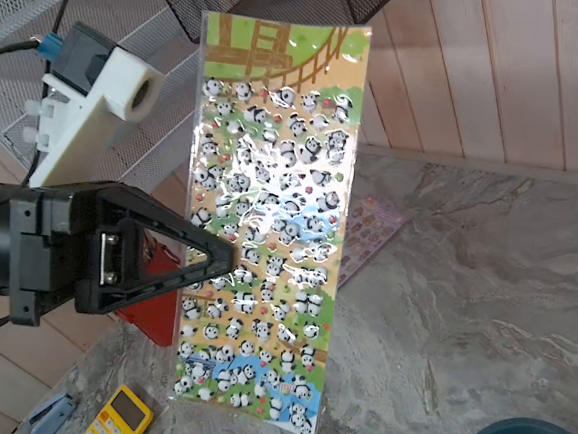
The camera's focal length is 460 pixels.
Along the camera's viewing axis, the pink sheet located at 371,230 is 0.637 meters out.
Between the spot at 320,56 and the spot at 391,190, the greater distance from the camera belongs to the spot at 391,190.
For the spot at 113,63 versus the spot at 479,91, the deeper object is the spot at 479,91.
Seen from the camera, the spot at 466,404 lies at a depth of 0.411 meters.
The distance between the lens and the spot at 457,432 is 0.400 meters.
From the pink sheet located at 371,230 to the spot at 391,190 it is 0.075 meters.
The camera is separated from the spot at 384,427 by 0.437 meters.
